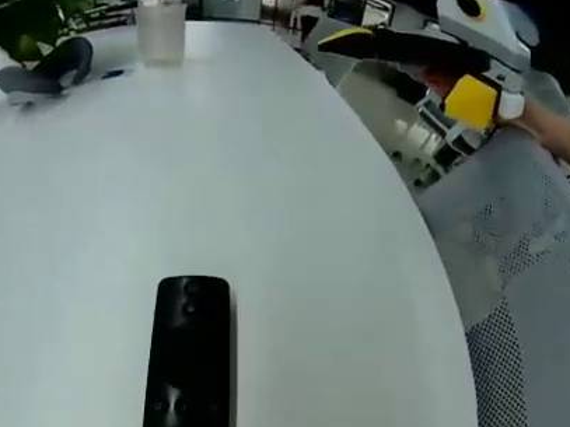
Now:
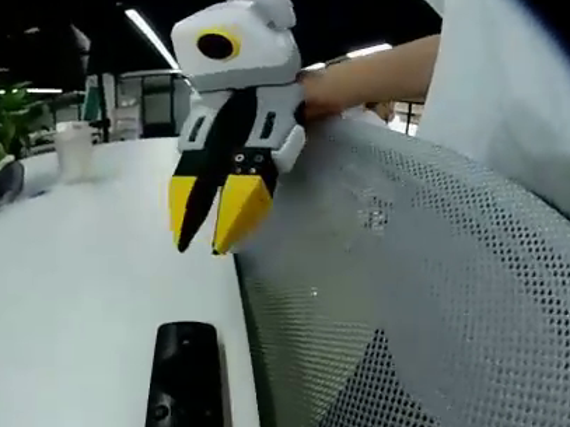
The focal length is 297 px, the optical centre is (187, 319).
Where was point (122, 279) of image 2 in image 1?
[338, 229]
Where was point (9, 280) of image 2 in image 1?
[165, 204]
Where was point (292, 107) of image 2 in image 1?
moved
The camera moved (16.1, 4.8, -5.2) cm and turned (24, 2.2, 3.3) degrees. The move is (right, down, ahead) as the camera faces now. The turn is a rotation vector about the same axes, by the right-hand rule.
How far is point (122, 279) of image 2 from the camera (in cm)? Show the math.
Same point in image 1: (338, 229)
Lens distortion: too large to triangulate
Depth ≈ 26.0 cm
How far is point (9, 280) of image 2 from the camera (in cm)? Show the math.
Same point in image 1: (165, 204)
Lens distortion: too large to triangulate
Depth ≈ 26.9 cm
